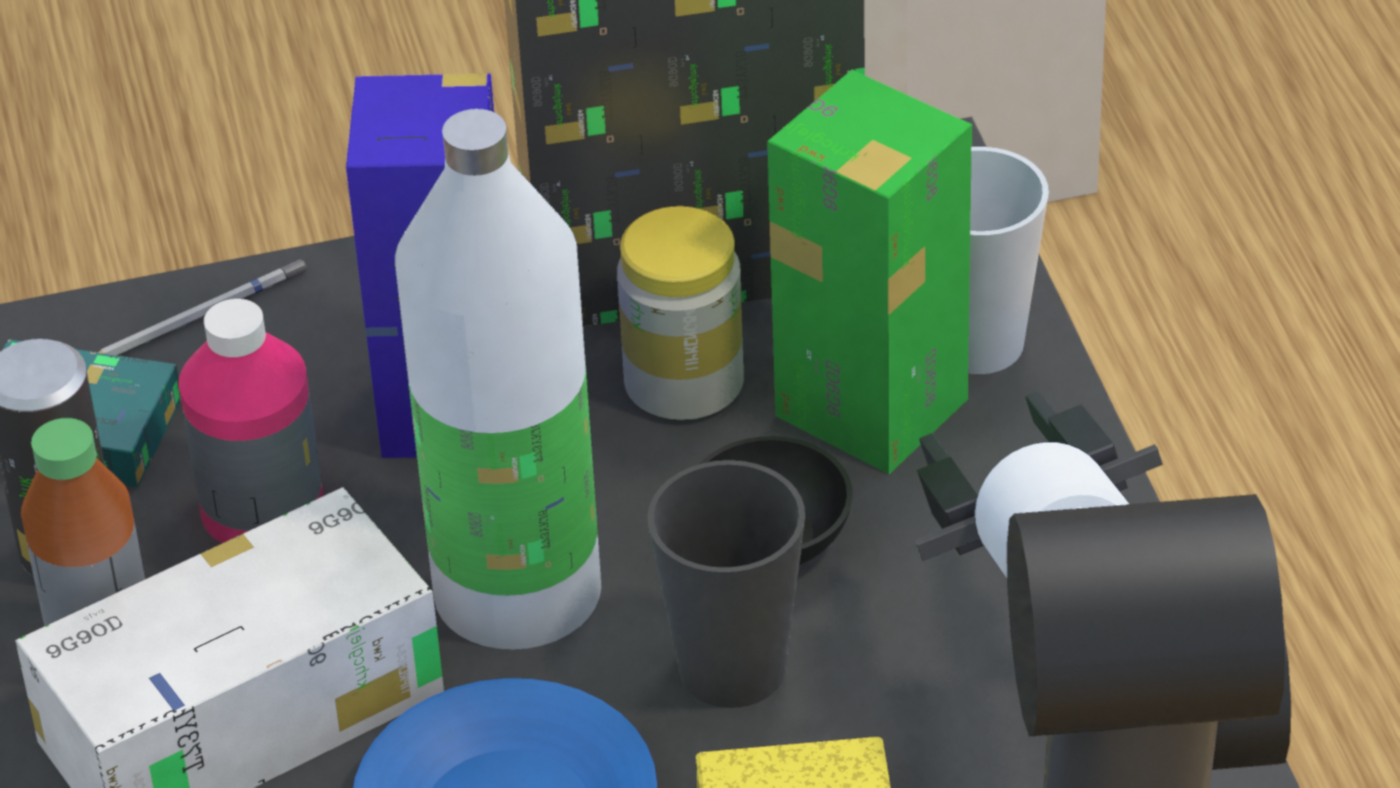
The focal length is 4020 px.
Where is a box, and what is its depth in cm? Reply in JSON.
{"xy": [237, 658], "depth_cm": 197.2}
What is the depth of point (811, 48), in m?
2.148
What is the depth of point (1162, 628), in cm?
145.4
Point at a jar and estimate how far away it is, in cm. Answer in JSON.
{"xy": [680, 313], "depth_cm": 213.4}
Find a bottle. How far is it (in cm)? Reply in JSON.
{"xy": [499, 397], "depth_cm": 195.3}
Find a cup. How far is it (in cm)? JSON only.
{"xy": [728, 576], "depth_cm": 195.8}
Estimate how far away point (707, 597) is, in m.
1.973
